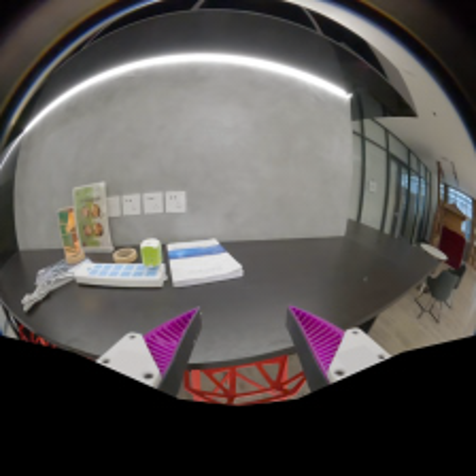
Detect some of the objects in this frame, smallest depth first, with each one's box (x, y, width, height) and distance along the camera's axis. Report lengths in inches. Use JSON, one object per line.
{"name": "white power strip", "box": [74, 264, 94, 23], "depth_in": 17.6}
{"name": "green and white box", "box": [140, 238, 22, 30], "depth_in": 19.0}
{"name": "green and white box", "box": [72, 183, 43, 70], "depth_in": 23.5}
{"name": "white paper stack", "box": [168, 238, 76, 49], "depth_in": 23.6}
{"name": "tape roll", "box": [113, 249, 25, 15], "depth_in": 25.6}
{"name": "white wall socket", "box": [106, 196, 15, 21], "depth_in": 26.9}
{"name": "white wall socket", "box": [123, 193, 17, 22], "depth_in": 27.6}
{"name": "white wall socket", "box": [142, 191, 22, 24], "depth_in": 28.7}
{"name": "white wall socket", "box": [166, 191, 21, 21], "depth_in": 29.5}

